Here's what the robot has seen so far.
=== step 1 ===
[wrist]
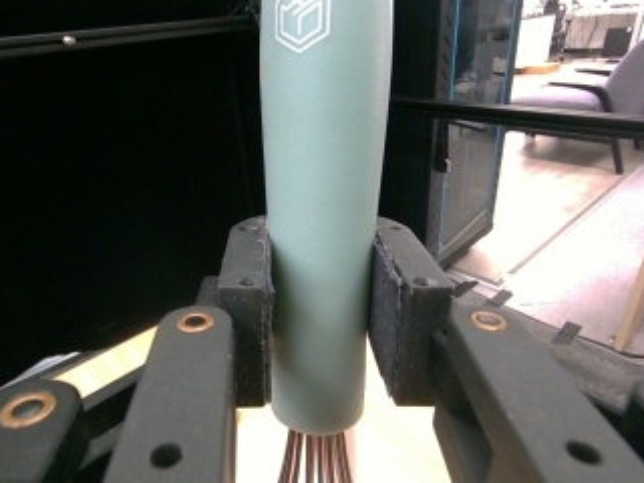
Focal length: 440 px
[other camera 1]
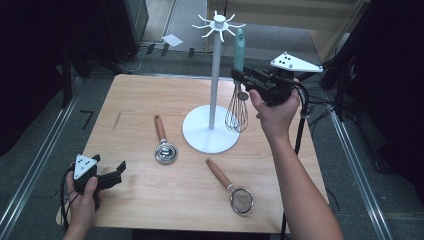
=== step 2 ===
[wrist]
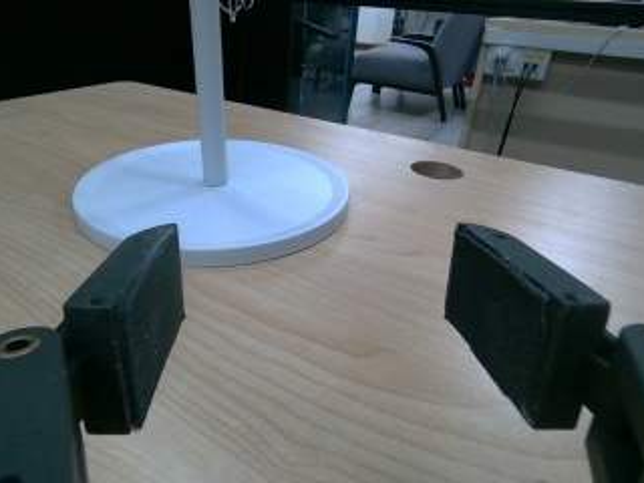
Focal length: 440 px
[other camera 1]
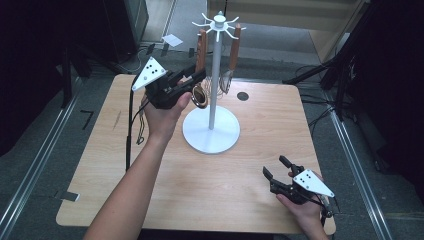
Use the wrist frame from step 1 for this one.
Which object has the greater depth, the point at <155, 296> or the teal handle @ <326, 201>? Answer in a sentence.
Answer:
It's the point at <155, 296>.
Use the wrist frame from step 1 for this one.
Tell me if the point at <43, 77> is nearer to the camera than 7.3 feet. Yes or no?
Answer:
Yes.
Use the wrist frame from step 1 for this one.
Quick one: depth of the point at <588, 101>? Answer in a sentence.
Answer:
It's roughly 9.1 feet from the lens.
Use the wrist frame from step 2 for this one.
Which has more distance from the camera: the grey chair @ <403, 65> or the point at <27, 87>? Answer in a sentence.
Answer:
It's the grey chair @ <403, 65>.
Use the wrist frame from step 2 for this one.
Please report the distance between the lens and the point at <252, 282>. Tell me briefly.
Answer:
Roughly 0.8 feet.
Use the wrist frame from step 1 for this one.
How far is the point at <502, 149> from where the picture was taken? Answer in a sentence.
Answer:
That's 6.8 feet.
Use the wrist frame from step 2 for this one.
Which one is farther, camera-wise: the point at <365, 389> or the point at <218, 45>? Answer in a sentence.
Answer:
The point at <218, 45> sits farther back.
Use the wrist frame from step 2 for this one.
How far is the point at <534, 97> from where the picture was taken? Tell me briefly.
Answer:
Estimated at 4.5 feet.
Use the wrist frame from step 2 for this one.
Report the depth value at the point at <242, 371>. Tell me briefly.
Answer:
Looks like 0.6 feet.
